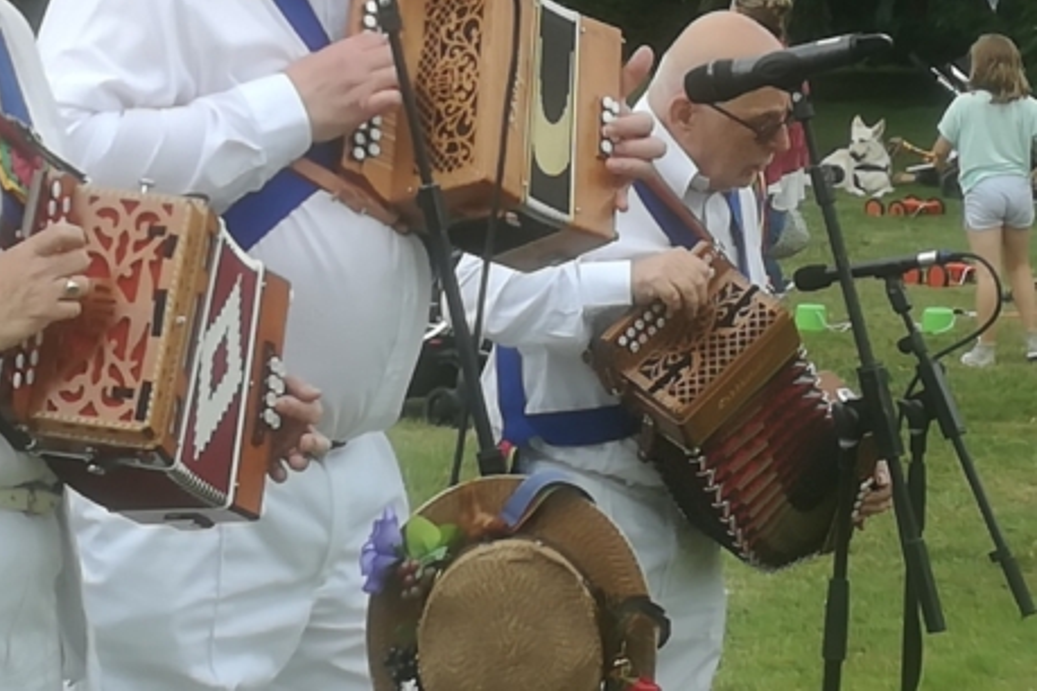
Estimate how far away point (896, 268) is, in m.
3.645
